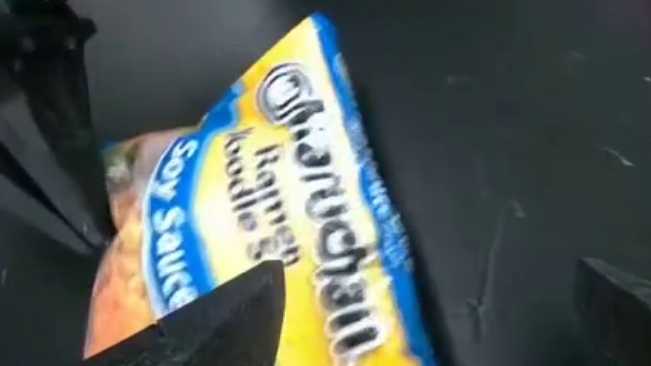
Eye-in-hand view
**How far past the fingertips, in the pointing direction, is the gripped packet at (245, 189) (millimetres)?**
44 millimetres

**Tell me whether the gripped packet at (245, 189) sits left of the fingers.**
Yes

